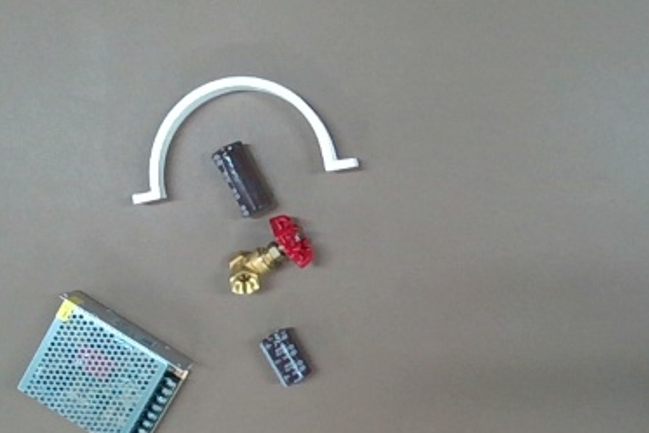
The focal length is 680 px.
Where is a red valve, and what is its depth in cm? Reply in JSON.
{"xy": [289, 239], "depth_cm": 57.2}
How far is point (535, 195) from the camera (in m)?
0.595
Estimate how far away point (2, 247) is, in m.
0.633
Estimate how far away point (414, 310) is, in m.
0.619
